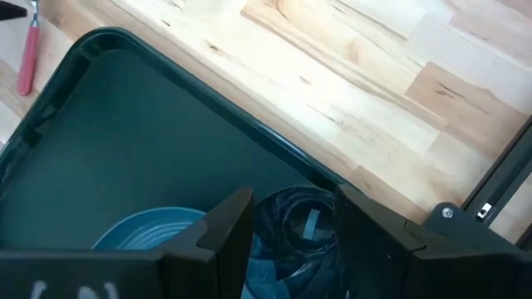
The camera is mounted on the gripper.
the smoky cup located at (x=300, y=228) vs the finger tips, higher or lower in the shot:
lower
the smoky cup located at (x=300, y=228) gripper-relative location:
right 1.0 in / down 4.9 in / forward 5.7 in
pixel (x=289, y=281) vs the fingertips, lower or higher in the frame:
lower
